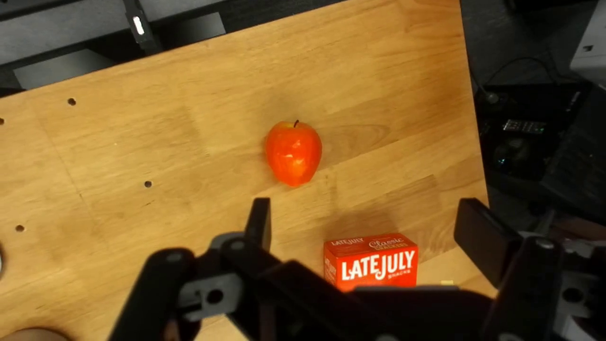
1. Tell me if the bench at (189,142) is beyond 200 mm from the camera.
Yes
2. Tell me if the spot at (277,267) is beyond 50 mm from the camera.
Yes
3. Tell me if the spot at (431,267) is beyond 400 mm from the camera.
Yes
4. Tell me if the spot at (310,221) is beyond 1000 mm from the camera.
No
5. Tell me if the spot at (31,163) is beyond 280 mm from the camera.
Yes
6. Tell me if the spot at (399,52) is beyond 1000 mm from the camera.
No
